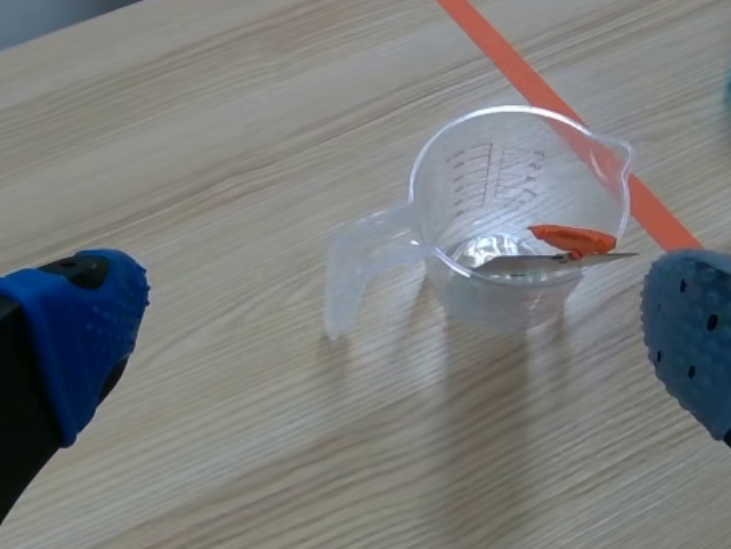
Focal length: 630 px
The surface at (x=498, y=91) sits 42.2 cm from the camera.
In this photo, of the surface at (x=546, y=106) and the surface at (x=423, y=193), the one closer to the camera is the surface at (x=423, y=193).
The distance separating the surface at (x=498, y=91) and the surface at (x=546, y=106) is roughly 3.3 cm.
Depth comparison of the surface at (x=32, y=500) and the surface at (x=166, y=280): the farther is the surface at (x=166, y=280).
